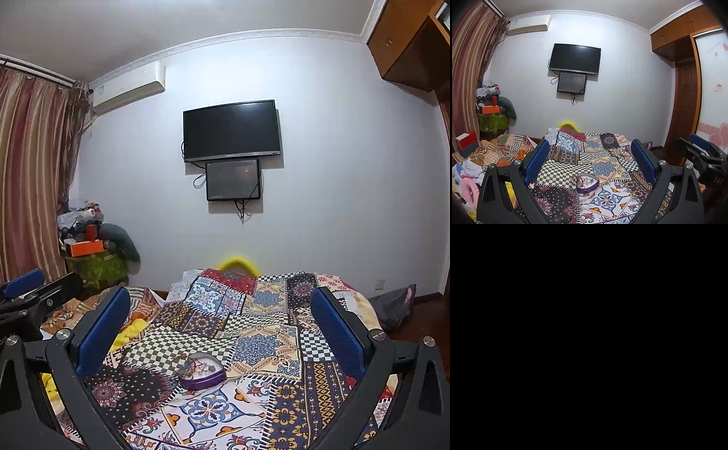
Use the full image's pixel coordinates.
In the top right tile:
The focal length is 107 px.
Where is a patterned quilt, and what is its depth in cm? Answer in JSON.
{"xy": [607, 165], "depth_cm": 51.8}
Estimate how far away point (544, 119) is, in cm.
151.3
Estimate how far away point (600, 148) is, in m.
0.798
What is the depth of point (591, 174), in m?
0.406
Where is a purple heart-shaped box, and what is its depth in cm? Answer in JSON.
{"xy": [588, 186], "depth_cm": 34.4}
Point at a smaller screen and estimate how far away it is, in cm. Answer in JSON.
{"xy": [571, 83], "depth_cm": 143.7}
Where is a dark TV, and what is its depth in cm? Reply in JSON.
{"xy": [575, 59], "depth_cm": 139.4}
